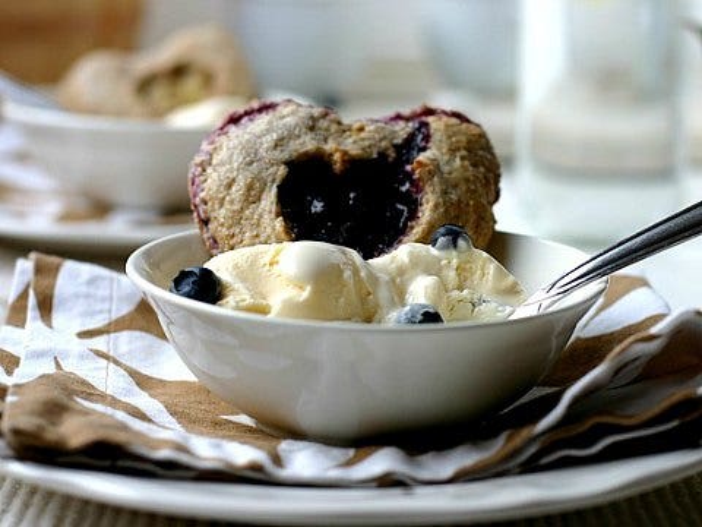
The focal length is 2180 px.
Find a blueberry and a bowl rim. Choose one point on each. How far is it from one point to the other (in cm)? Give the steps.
Blueberry: at (196, 284), depth ≈ 61.7 cm
Bowl rim: at (340, 327), depth ≈ 58.1 cm
Gap in the image plane ≈ 4.2 cm
Depth gap = 61.7 - 58.1 = 3.6 cm
Distance = √(gap in the image plane² + depth gap²) = √(4.2² + 3.6²) = 5.5 cm
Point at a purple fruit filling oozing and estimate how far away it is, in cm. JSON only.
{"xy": [354, 198], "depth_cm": 68.8}
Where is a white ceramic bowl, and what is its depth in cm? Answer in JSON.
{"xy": [363, 354], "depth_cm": 58.6}
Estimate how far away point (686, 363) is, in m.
0.631
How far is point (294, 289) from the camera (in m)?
0.611
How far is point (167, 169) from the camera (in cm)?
93.4
